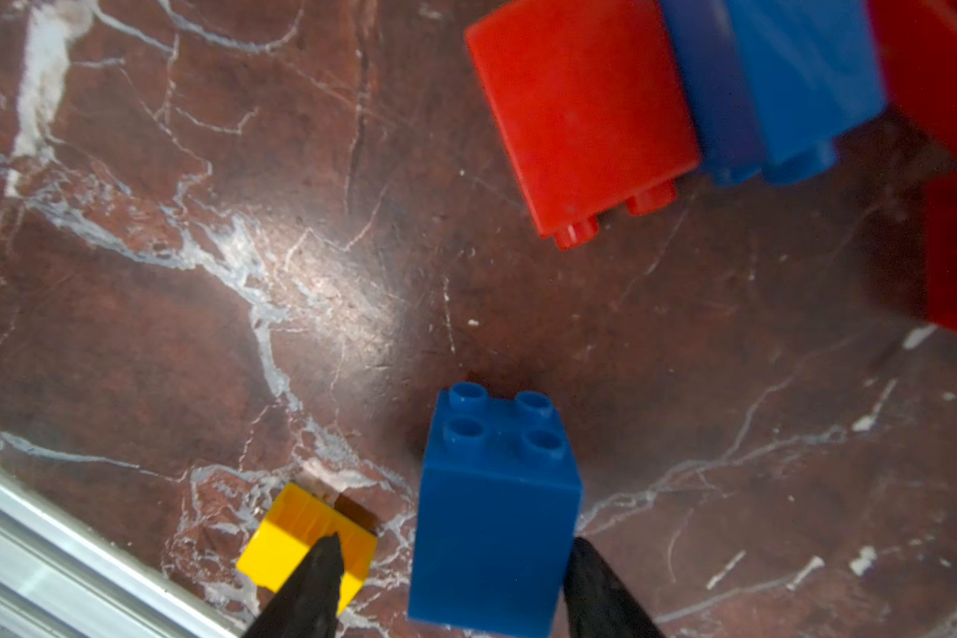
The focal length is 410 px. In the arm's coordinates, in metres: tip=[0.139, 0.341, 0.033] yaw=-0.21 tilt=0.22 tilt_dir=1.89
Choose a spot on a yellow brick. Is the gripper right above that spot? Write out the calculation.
Yellow brick: pixel (301, 519)
Going straight down, the gripper lands at: (442, 555)
Error right in the picture ≈ -0.041 m
Error up in the picture ≈ -0.007 m (as if seen from straight overhead; perspective puts the point's pixel above the landing spot)
Picture right, in the arm's axes = (cos(yaw), sin(yaw)) = (cos(-0.21), sin(-0.21)) = (0.978, -0.208)
Picture up, in the arm's axes = (-sin(yaw), cos(yaw)) = (0.208, 0.978)
Move = error right × picture right + error up × picture up = -0.041 × (0.978, -0.208) + (-0.007) × (0.208, 0.978) = (-0.042, 0.002) m
Goal = tip + move = (0.139, 0.341) + (-0.042, 0.002) = (0.097, 0.343) m
Length of the move = √((-0.042)² + 0.002²) = 0.042 m
Lined up (within 0.02 m)? 0.042 ≥ 0.02, so no
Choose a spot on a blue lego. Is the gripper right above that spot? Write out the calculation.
Blue lego: pixel (500, 502)
Going straight down, the gripper lands at: (442, 555)
Error right in the picture ≈ 0.012 m
Error up in the picture ≈ 0.020 m
Picture right, in the arm's axes = (cos(yaw), sin(yaw)) = (cos(-0.21), sin(-0.21)) = (0.978, -0.208)
Picture up, in the arm's axes = (-sin(yaw), cos(yaw)) = (0.208, 0.978)
Move = error right × picture right + error up × picture up = 0.012 × (0.978, -0.208) + 0.020 × (0.208, 0.978) = (0.016, 0.017) m
Goal = tip + move = (0.139, 0.341) + (0.016, 0.017) = (0.155, 0.358) m
Length of the move = √(0.016² + 0.017²) = 0.023 m
Lined up (within 0.02 m)? 0.023 ≥ 0.02, so no
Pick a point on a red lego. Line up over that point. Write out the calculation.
Red lego: pixel (572, 51)
Going straight down, the gripper lands at: (442, 555)
Error right in the picture ≈ 0.022 m
Error up in the picture ≈ 0.097 m
Picture right, in the arm's axes = (cos(yaw), sin(yaw)) = (cos(-0.21), sin(-0.21)) = (0.978, -0.208)
Picture up, in the arm's axes = (-sin(yaw), cos(yaw)) = (0.208, 0.978)
Move = error right × picture right + error up × picture up = 0.022 × (0.978, -0.208) + 0.097 × (0.208, 0.978) = (0.042, 0.090) m
Goal = tip + move = (0.139, 0.341) + (0.042, 0.090) = (0.181, 0.431) m
Length of the move = √(0.042² + 0.090²) = 0.099 m
Lined up before moving (within 0.02 m)? 0.099 ≥ 0.02, so no
